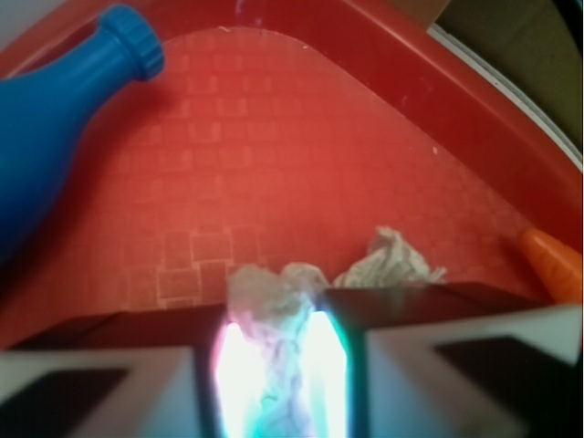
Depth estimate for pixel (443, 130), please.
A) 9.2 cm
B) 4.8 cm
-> A) 9.2 cm
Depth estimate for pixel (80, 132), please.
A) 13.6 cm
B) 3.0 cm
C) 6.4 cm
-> C) 6.4 cm
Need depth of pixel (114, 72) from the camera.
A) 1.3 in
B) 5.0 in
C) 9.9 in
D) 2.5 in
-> D) 2.5 in
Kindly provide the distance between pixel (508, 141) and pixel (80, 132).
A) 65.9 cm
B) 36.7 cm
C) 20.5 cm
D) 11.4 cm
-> D) 11.4 cm
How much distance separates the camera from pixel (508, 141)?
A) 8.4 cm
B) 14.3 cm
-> A) 8.4 cm
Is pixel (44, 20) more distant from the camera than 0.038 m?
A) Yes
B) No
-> A) Yes
